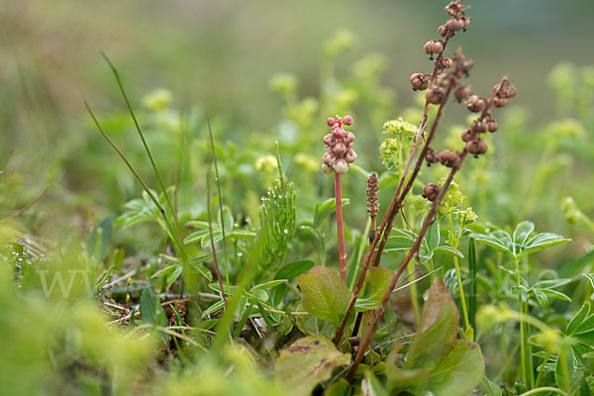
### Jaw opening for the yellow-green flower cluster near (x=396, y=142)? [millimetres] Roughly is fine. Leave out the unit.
12

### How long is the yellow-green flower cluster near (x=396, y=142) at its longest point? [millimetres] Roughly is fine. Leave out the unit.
20

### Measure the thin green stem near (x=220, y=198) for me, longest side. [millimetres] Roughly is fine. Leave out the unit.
68

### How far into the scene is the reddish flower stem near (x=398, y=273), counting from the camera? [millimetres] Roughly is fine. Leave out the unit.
260

